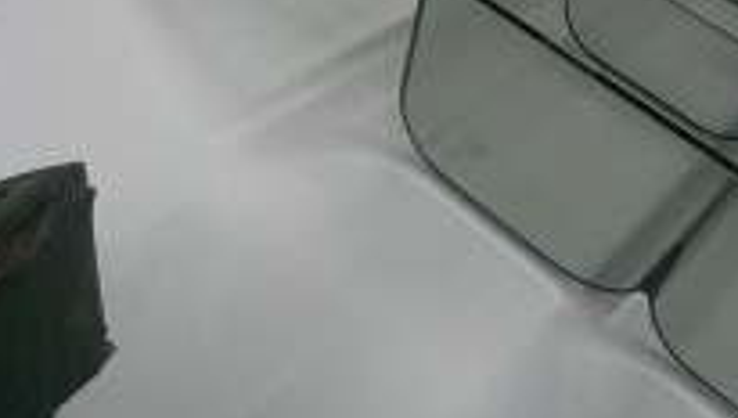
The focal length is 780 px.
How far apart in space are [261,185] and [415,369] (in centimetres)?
4.7

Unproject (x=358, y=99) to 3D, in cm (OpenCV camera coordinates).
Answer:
(-0.2, -2.4, 17.1)

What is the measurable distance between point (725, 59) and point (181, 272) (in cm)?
14.6

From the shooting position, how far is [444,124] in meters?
0.150

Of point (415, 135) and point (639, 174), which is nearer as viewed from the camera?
point (639, 174)

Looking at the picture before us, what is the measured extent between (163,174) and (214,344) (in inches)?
1.47

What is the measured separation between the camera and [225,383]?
0.127m

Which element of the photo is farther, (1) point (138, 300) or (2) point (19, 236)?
(1) point (138, 300)

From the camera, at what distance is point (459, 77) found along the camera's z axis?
139 mm

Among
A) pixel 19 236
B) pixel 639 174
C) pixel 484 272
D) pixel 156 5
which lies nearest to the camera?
pixel 19 236

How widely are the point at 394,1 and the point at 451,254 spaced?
76 mm

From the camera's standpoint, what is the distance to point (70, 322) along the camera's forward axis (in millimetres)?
82

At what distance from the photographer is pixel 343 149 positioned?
16.1 cm

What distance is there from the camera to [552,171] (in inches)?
5.41

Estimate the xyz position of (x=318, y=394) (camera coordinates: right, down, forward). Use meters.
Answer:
(-0.008, 0.030, 0.128)

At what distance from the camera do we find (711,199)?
116mm

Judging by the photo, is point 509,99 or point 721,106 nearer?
point 509,99

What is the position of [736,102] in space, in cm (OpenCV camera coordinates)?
(9.0, -2.6, 18.6)

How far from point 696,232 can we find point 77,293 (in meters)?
0.092

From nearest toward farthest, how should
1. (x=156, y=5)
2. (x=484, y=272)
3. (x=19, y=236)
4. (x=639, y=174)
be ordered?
(x=19, y=236) < (x=639, y=174) < (x=484, y=272) < (x=156, y=5)

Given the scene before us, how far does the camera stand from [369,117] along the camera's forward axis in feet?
0.549

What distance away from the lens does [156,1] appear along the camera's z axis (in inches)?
7.10

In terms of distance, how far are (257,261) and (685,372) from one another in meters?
0.080
